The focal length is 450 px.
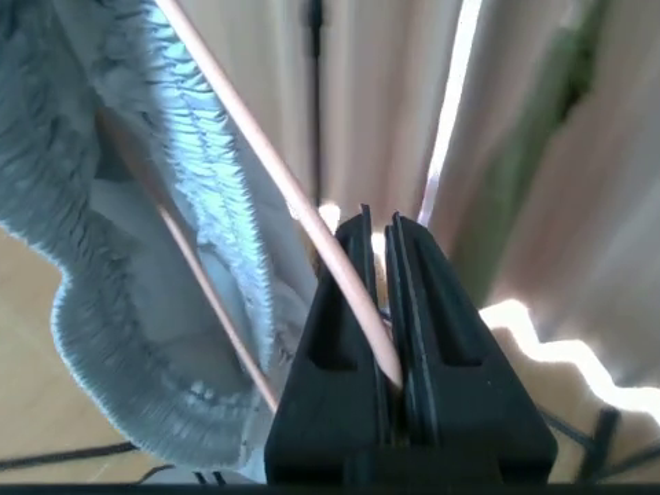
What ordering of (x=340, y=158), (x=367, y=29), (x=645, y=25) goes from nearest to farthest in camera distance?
(x=645, y=25)
(x=367, y=29)
(x=340, y=158)

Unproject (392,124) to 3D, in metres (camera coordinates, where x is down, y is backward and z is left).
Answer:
(-0.254, -0.927, -0.130)

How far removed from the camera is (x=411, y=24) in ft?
2.40

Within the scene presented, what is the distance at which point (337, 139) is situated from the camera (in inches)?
44.64

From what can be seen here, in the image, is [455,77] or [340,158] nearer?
[455,77]

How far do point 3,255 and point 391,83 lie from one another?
131.1 cm

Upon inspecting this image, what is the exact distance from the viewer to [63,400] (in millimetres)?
1152

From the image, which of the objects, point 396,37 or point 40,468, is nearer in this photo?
point 396,37

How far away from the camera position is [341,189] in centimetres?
128.9

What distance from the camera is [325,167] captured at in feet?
4.11

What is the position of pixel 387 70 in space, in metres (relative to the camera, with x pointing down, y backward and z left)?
(-0.331, -0.838, -0.107)

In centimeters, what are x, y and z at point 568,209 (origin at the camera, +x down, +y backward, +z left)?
(-7.5, -87.0, -47.3)

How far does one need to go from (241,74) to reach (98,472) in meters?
1.00

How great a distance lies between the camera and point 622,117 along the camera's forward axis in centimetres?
68.8

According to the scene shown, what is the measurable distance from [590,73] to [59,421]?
1344 mm

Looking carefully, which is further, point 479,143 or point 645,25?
point 479,143

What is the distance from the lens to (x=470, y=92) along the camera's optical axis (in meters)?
0.80

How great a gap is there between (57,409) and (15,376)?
0.17 metres

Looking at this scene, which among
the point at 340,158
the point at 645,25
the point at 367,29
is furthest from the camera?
the point at 340,158

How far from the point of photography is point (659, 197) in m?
0.75

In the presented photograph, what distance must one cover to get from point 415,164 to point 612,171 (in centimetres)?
39.3

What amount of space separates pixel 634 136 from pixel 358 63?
51.2 centimetres

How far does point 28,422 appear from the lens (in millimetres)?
1124
